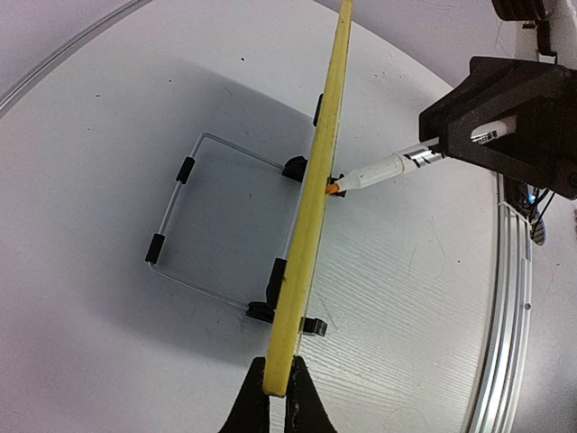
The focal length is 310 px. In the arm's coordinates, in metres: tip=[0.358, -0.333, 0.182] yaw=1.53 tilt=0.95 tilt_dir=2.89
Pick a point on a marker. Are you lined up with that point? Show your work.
Marker: pixel (416, 157)
Spot straight below the gripper: (224, 358)
Error right in the picture ≈ 0.051 m
Error up in the picture ≈ 0.077 m
Picture right, in the arm's axes = (cos(yaw), sin(yaw)) = (cos(1.53), sin(1.53)) = (0.041, 0.999)
Picture up, in the arm's axes = (-sin(yaw), cos(yaw)) = (-0.999, 0.041)
Move = error right * picture right + error up * picture up = 0.051 * (0.041, 0.999) + 0.077 * (-0.999, 0.041) = (-0.075, 0.054) m
Target = tip + move = (0.358, -0.333) + (-0.075, 0.054) = (0.283, -0.279) m
Length of the move = sqrt((-0.075)^2 + 0.054^2) = 0.092 m
Lined up (within 0.02 m)? 0.092 >= 0.02, so no
